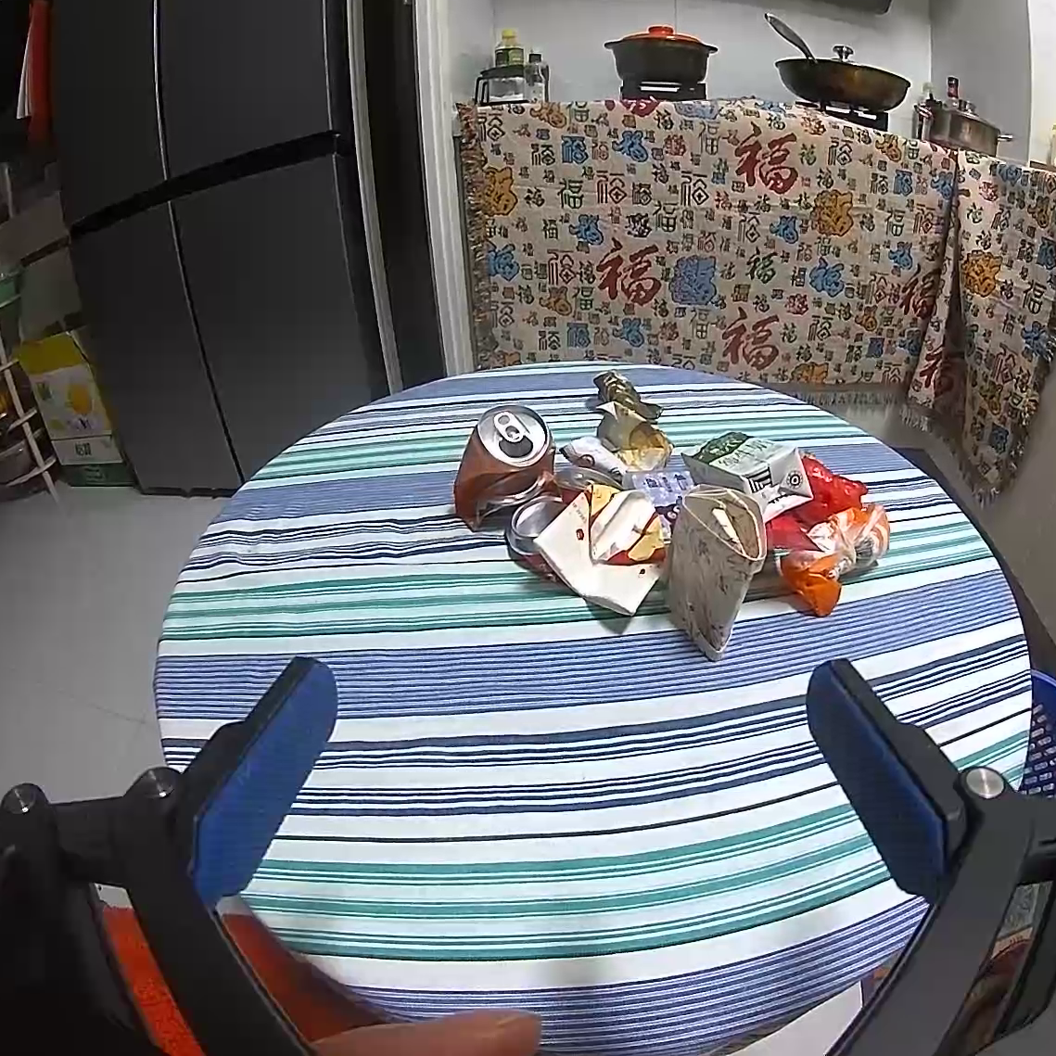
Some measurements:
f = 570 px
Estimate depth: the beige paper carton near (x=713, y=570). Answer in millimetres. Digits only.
293
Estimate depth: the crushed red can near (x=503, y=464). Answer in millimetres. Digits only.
381
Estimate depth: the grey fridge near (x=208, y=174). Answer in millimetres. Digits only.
812
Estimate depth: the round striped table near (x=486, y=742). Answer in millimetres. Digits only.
267
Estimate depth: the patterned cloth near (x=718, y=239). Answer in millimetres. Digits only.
915
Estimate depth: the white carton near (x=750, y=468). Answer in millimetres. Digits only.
338
